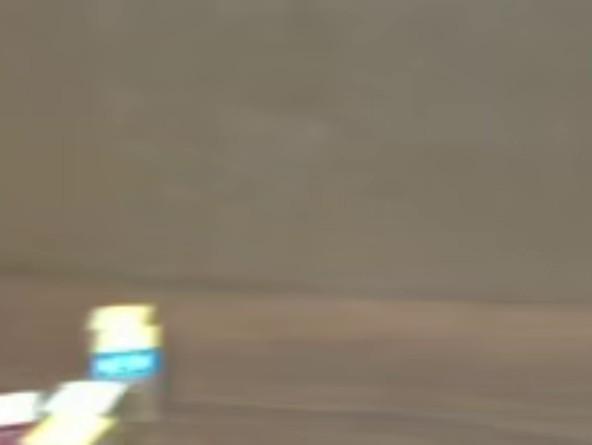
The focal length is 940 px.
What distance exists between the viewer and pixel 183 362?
576 millimetres

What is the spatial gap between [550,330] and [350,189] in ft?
0.524

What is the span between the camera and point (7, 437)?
45.7cm

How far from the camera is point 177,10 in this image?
2.049 feet

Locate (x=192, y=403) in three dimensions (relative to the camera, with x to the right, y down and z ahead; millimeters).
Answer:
(-59, 103, 529)

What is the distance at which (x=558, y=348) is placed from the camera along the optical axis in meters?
0.568

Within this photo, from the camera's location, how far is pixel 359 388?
21.01 inches

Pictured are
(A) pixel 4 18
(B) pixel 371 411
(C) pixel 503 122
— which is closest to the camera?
(B) pixel 371 411

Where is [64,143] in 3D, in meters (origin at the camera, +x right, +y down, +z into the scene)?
(-0.167, -0.057, 0.681)

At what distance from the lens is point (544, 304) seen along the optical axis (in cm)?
62.9

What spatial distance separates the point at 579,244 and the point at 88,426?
0.334 meters

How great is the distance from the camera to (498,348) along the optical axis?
0.572m

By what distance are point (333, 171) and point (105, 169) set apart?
0.169 metres

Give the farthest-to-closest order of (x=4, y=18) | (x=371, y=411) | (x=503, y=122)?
1. (x=4, y=18)
2. (x=503, y=122)
3. (x=371, y=411)

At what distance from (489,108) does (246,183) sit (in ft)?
0.567

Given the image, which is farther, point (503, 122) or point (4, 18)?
point (4, 18)

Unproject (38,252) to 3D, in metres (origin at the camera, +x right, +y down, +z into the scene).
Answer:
(-0.197, 0.024, 0.719)

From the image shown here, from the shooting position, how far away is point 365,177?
2.062ft

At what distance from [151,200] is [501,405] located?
0.975 feet

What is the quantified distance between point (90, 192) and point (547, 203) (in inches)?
12.72

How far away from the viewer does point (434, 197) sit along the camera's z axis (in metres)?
0.621

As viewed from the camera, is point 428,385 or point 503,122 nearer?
point 428,385

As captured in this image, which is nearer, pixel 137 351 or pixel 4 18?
pixel 137 351
